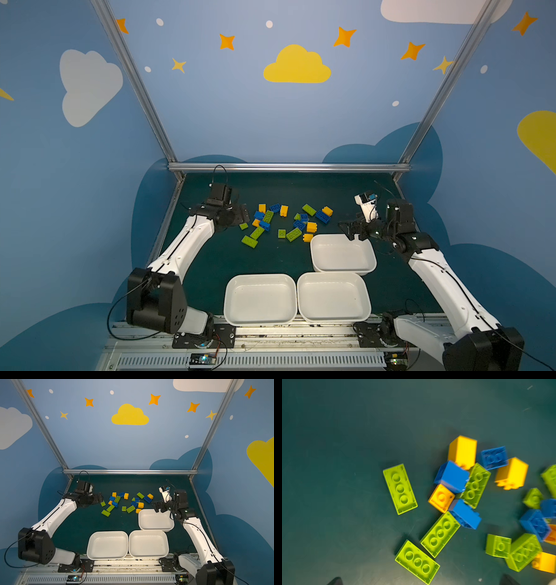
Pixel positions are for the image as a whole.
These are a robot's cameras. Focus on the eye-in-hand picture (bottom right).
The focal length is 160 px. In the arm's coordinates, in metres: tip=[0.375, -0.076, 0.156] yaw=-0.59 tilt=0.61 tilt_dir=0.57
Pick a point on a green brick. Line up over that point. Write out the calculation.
Green brick: at (417, 562)
Going straight down, the gripper lands at: (392, 535)
Offset right in the picture ≈ 0.036 m
Offset up in the picture ≈ -0.036 m
Picture right, in the arm's axes = (cos(yaw), sin(yaw)) = (cos(-0.59), sin(-0.59)) = (0.831, -0.556)
Picture up, in the arm's axes = (-sin(yaw), cos(yaw)) = (0.556, 0.831)
Move = offset right × picture right + offset up × picture up = 0.036 × (0.831, -0.556) + (-0.036) × (0.556, 0.831) = (0.010, -0.050) m
Goal = tip + move = (0.375, -0.076) + (0.010, -0.050) = (0.385, -0.126) m
Distance to move = √(0.010² + (-0.050)²) = 0.051 m
Lined up before the move (within 0.02 m)? 0.051 ≥ 0.02, so no
